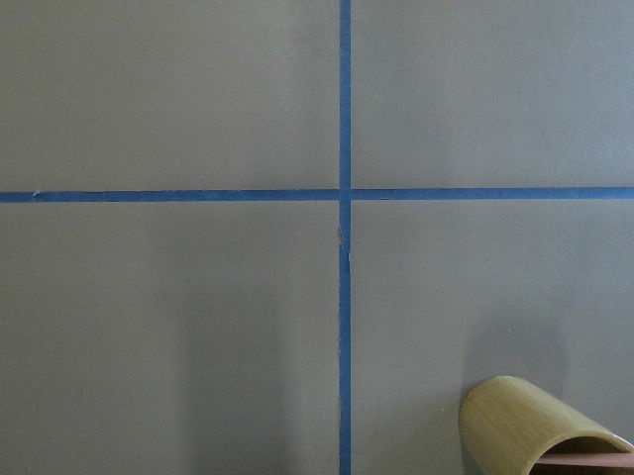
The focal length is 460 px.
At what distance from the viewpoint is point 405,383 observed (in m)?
0.398

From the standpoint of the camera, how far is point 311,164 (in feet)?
1.361

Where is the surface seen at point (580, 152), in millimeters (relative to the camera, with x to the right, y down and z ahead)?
(233, -74, 407)

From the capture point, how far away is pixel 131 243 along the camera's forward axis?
0.415 metres

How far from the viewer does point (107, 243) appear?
0.416 meters

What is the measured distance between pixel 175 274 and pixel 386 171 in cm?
21.1

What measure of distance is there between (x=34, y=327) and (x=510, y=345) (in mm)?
424

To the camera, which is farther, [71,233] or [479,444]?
[71,233]

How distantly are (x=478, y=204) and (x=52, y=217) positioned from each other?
387 mm

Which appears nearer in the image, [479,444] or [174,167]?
[479,444]

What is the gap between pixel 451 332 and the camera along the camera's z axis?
15.74 inches

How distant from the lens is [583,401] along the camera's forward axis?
39.1 cm

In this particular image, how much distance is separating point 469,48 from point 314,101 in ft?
0.487

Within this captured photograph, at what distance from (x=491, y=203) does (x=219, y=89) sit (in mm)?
268

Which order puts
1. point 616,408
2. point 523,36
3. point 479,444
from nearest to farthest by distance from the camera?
point 479,444 → point 616,408 → point 523,36

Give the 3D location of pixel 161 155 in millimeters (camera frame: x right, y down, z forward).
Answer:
(-143, -74, 420)

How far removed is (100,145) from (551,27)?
0.427 metres

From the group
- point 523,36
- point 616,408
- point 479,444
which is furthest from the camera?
point 523,36

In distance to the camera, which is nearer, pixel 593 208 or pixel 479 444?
pixel 479 444

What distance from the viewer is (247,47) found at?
0.425 meters

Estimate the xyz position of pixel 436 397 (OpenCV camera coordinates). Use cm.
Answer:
(10.2, 14.0, 39.6)

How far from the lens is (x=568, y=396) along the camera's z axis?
392mm

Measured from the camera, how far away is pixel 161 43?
42.8cm
